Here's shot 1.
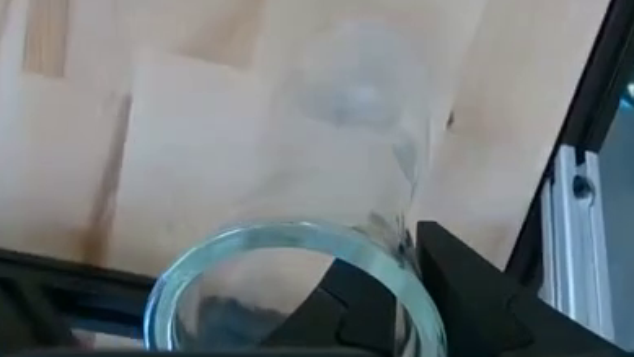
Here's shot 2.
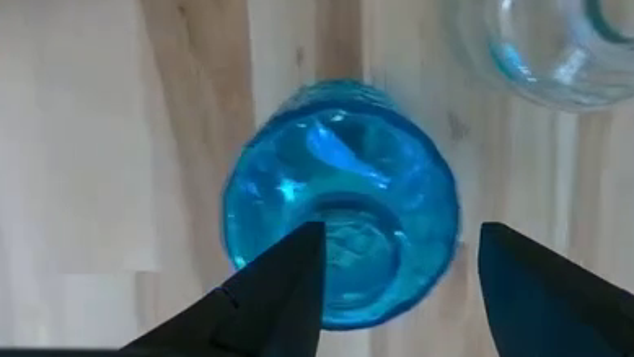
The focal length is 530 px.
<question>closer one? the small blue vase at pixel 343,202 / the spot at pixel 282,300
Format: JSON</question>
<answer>{"answer": "spot at pixel 282,300"}</answer>
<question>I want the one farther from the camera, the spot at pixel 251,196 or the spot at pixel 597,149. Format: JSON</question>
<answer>{"answer": "spot at pixel 597,149"}</answer>
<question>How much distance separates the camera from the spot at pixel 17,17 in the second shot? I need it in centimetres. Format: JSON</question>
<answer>{"answer_cm": 21.0}</answer>
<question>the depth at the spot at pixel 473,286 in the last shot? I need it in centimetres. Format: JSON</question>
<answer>{"answer_cm": 23.1}</answer>
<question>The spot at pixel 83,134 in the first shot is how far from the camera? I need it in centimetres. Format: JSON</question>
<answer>{"answer_cm": 23.1}</answer>
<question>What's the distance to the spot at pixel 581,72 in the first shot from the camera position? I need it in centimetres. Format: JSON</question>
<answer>{"answer_cm": 22.1}</answer>
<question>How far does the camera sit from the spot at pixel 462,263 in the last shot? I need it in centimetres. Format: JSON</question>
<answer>{"answer_cm": 22.8}</answer>
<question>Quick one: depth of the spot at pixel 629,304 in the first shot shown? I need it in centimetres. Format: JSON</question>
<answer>{"answer_cm": 115.9}</answer>
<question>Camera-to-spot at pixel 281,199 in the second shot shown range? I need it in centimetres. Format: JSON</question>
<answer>{"answer_cm": 12.8}</answer>
